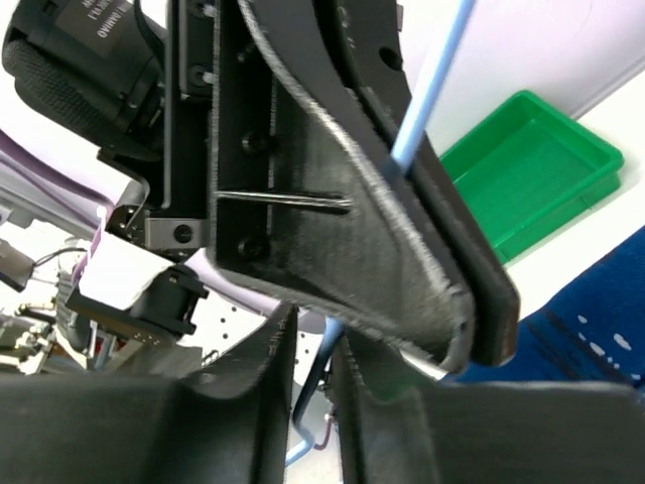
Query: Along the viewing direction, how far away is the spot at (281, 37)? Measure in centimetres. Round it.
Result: 9 cm
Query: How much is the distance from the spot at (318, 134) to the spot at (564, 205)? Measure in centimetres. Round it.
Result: 54 cm
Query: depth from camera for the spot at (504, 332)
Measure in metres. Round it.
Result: 0.06 m
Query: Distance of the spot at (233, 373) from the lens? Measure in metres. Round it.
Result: 0.08 m
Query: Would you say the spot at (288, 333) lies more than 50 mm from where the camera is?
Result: yes
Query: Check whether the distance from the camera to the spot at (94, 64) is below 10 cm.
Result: no
